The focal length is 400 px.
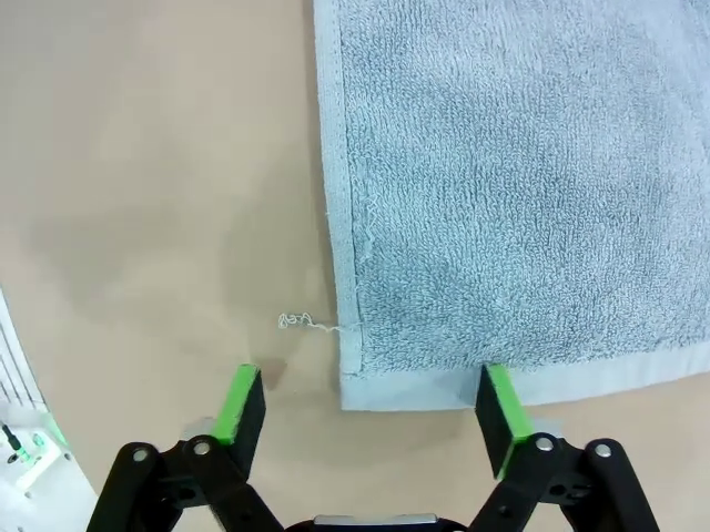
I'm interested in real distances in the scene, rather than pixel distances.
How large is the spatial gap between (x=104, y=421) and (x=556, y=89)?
0.25 meters

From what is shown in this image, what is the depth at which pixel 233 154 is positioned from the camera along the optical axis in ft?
0.42

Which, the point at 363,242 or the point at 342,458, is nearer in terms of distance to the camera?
the point at 363,242

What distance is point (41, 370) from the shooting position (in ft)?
0.54

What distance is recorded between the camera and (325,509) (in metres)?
0.18

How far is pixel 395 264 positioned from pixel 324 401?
6.5cm

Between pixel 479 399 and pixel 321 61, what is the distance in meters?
0.13

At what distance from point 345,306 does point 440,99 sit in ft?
0.26

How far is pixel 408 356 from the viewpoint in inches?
5.79

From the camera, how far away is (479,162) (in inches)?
4.92

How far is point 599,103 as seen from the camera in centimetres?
11.4

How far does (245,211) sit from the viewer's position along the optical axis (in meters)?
0.13

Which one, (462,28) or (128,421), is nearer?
(462,28)

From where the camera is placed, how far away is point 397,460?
6.53 inches

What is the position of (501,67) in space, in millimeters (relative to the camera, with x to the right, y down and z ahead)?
(47, -67, 114)

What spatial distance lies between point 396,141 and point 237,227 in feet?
0.20

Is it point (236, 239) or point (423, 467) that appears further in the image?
point (423, 467)

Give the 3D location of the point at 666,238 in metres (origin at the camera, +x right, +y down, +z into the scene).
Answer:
(0.124, -0.013, 0.127)

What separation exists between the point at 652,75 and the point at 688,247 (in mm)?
72

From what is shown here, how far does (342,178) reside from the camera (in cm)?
12.8

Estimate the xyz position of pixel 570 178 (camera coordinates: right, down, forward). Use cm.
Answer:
(7.4, -3.2, 12.4)
